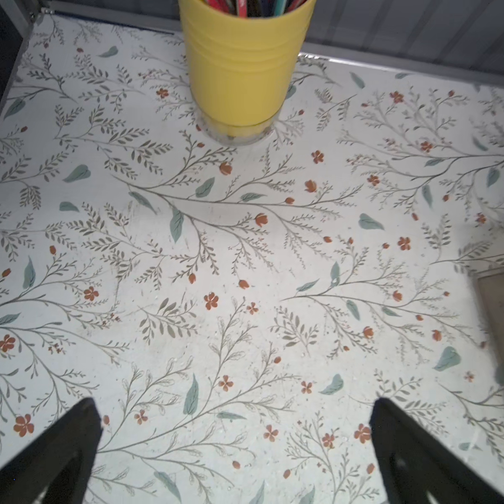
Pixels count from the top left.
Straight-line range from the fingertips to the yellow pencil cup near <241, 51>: 23 cm.
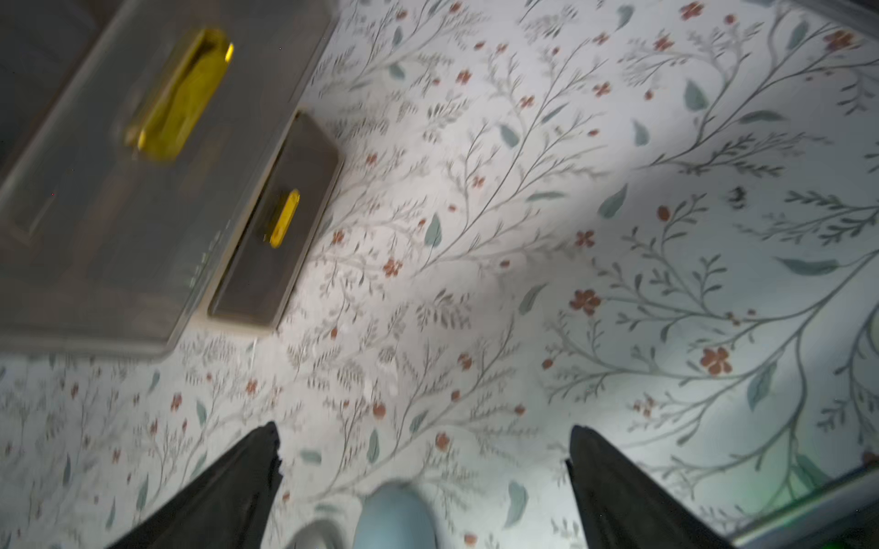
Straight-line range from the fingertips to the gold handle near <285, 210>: 24 cm.
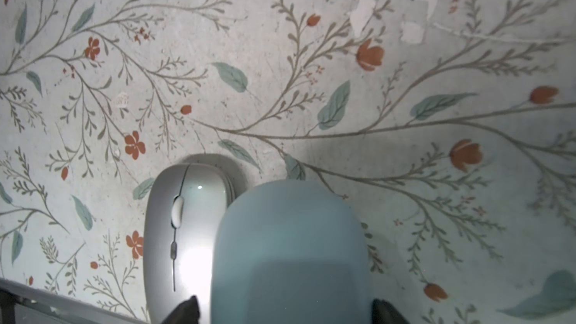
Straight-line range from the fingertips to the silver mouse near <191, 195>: 7 cm.
